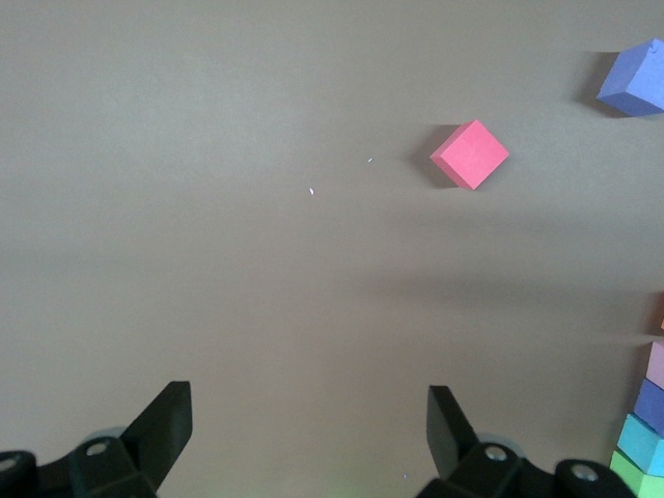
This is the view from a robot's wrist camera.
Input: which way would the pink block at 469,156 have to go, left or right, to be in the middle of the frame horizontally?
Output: left
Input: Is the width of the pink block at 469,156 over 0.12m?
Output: No.
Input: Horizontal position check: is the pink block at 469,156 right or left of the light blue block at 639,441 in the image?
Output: left
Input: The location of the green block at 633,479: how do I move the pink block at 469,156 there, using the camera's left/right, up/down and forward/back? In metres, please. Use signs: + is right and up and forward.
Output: +0.282, -0.457, +0.110
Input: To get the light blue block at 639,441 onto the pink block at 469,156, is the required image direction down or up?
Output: up
